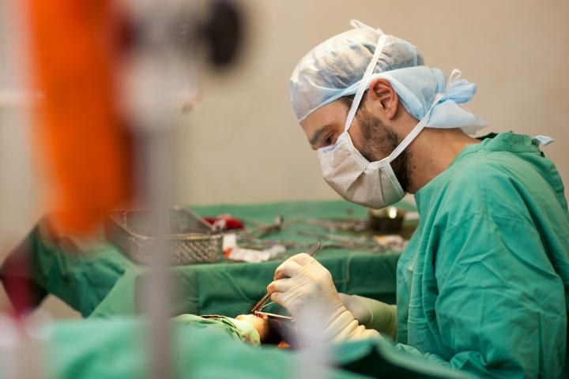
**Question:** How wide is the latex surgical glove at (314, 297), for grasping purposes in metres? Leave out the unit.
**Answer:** 0.08

